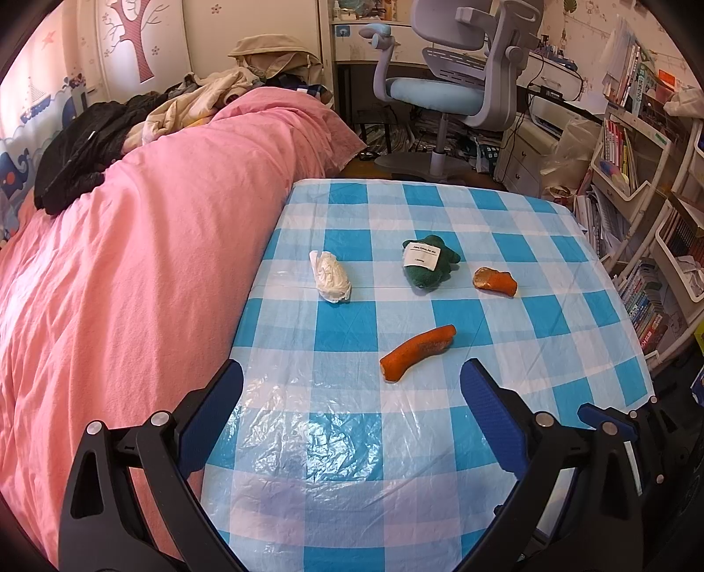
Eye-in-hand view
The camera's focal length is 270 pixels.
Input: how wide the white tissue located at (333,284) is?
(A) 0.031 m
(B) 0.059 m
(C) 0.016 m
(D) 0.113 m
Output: A
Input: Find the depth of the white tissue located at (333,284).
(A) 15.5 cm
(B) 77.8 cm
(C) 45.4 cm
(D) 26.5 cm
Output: D
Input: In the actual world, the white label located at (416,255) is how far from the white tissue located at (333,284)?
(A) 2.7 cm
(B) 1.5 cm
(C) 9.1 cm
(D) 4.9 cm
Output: C
